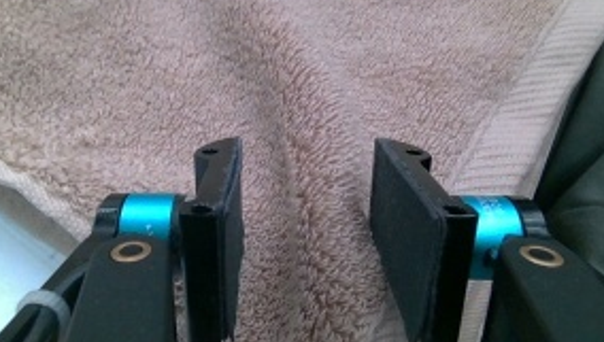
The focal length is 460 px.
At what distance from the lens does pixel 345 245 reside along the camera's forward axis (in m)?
0.105

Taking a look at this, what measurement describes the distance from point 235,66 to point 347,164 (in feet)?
0.194

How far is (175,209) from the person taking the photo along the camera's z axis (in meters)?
0.080

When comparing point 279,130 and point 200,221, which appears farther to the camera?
point 279,130

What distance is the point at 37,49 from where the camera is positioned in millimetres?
145

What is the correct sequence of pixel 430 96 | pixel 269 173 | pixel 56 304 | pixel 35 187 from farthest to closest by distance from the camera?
pixel 430 96 > pixel 269 173 > pixel 35 187 > pixel 56 304

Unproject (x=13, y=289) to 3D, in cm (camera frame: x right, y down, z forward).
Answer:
(-7.4, 3.1, 11.4)

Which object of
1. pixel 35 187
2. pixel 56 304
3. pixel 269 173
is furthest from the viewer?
pixel 269 173

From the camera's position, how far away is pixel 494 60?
0.570 ft

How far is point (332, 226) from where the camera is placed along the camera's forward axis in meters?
0.109

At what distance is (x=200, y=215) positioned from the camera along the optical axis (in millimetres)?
73

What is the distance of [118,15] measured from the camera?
16.4 cm

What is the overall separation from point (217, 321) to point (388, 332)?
0.119 feet

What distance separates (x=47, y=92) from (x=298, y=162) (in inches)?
3.19

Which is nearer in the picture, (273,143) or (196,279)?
(196,279)

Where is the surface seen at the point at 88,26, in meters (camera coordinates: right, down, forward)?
(-0.077, -0.052, 0.158)

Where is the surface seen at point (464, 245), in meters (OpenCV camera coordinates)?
(0.025, 0.012, 0.074)

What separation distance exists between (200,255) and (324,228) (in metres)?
0.040

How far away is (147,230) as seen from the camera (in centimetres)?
7.8

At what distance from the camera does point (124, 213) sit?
7.9 centimetres

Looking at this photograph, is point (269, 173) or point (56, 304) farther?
point (269, 173)

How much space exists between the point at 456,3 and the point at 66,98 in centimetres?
15.4

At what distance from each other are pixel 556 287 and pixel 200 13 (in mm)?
147
